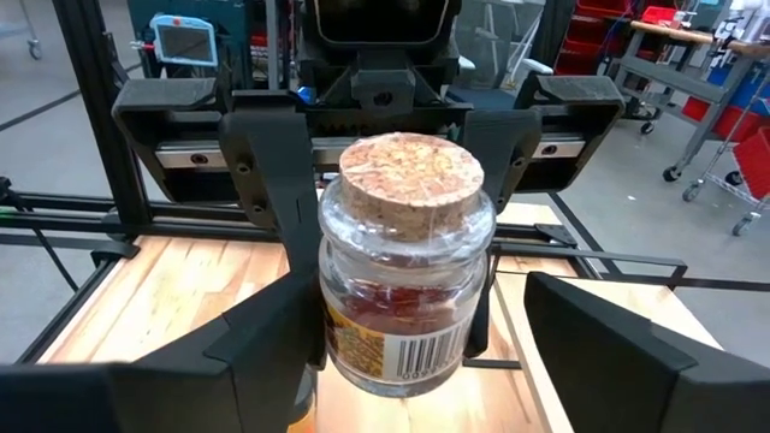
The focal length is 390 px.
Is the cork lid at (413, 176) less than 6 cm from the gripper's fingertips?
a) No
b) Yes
b)
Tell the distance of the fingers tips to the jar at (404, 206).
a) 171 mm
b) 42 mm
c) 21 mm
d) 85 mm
b)
